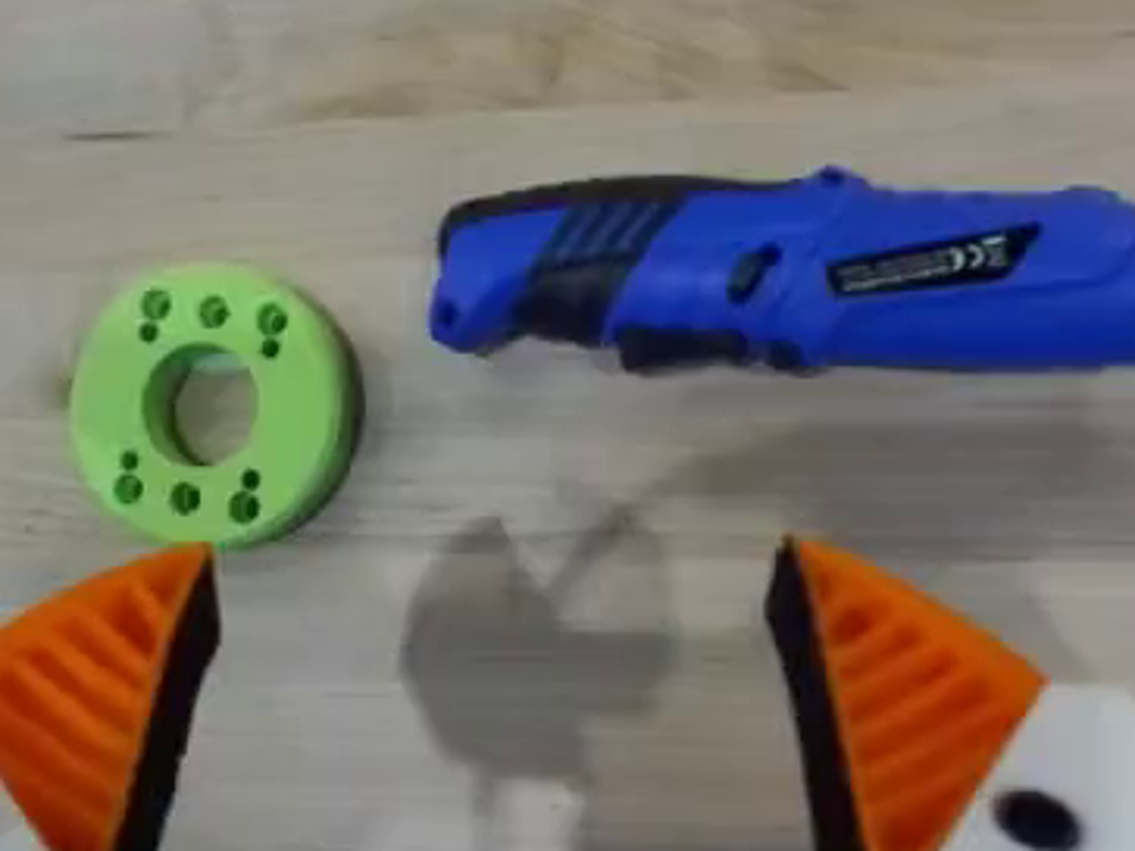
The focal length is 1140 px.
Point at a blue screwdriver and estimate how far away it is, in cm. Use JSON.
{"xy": [823, 273], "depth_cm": 27.7}
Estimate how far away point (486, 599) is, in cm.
35.1
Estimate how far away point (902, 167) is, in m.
0.331
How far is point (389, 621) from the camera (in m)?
0.357
